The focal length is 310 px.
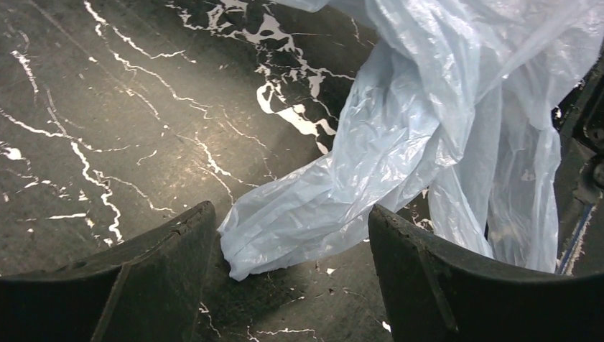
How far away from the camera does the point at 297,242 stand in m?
0.160

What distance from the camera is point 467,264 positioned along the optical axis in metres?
0.076

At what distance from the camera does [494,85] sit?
156mm

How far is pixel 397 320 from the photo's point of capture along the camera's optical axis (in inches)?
4.24

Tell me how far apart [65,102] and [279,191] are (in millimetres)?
138

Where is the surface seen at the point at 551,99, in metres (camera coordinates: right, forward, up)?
(0.138, 0.173, 0.040)

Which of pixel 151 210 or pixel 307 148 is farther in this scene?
pixel 307 148

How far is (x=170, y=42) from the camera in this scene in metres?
0.201

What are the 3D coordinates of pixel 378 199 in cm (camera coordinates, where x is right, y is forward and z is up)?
(3.6, 14.7, -1.3)

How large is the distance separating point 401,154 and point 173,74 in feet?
0.490

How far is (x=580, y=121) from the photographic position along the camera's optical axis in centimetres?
30.1

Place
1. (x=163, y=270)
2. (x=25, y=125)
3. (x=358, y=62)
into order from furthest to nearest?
1. (x=358, y=62)
2. (x=25, y=125)
3. (x=163, y=270)

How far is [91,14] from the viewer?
0.621 feet

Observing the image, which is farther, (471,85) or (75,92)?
(75,92)

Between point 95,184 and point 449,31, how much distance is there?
0.204 metres

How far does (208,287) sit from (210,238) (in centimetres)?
6.2

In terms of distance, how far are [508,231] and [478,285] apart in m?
0.210

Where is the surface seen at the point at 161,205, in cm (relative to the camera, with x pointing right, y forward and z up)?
(-8.4, 18.4, -2.1)

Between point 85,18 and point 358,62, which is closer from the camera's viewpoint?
point 85,18

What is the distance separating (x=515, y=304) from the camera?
0.051 metres

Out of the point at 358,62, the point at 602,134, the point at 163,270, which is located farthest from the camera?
the point at 602,134

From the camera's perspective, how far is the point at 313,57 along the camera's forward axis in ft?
0.751
